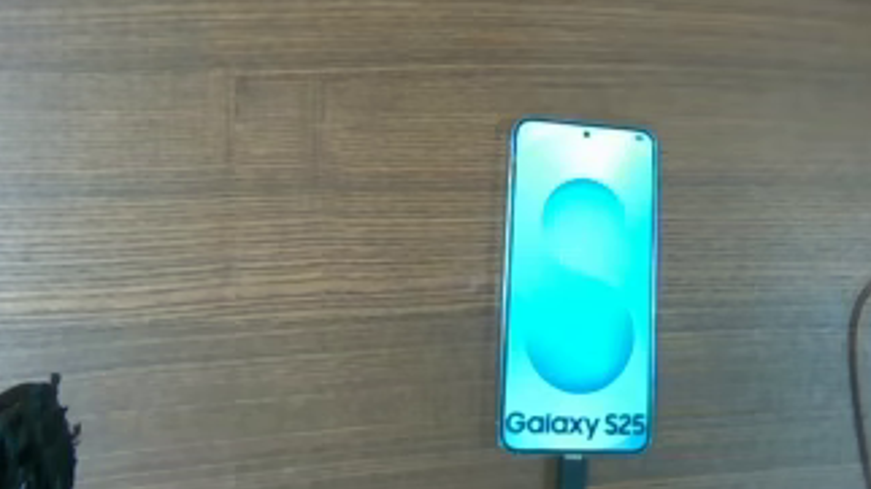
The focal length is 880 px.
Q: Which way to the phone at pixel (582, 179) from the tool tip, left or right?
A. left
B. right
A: B.
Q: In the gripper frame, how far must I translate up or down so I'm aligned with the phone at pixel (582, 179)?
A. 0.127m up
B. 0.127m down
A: B.
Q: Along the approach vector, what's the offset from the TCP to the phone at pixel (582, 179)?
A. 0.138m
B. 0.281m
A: B.
